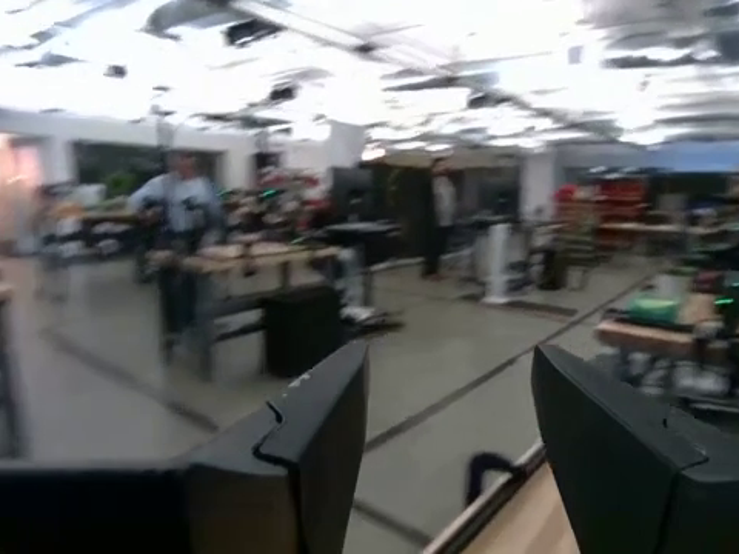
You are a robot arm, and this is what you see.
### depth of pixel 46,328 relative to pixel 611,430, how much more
Approx. 15.4 ft.

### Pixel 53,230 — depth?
Approx. 17.5 ft.

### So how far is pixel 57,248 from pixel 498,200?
Approx. 15.7 ft.

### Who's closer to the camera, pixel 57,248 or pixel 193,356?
Pixel 193,356.

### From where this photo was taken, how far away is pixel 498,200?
Approx. 19.2 ft.

